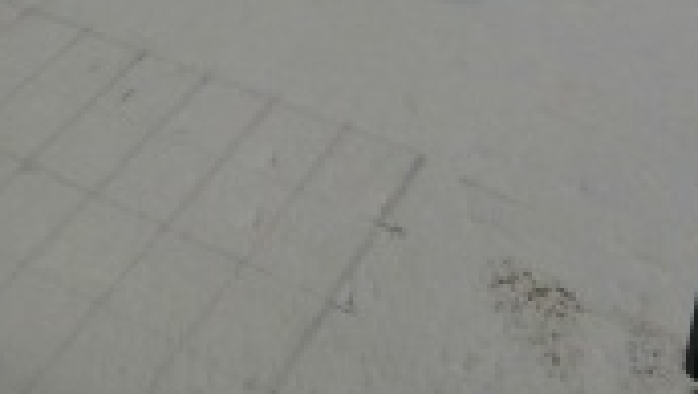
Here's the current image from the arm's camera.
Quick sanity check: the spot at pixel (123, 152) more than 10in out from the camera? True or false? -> False
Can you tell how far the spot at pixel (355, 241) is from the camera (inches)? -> 7.4
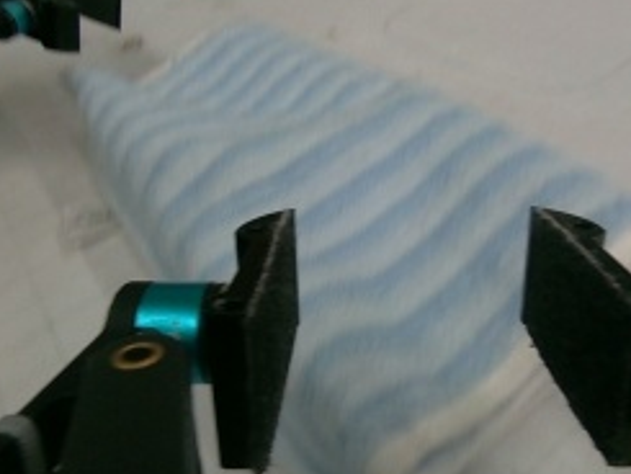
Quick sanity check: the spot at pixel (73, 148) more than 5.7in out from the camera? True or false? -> True
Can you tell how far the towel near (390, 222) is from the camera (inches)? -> 8.1
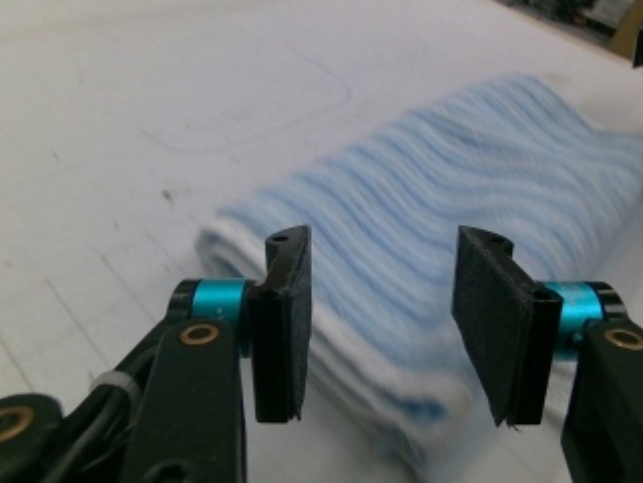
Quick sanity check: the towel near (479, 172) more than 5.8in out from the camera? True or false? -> True
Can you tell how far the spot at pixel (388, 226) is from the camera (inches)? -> 7.9
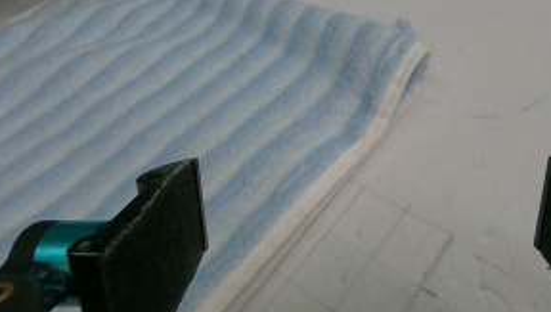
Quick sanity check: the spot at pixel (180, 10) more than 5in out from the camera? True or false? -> True
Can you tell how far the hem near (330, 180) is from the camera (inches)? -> 6.8
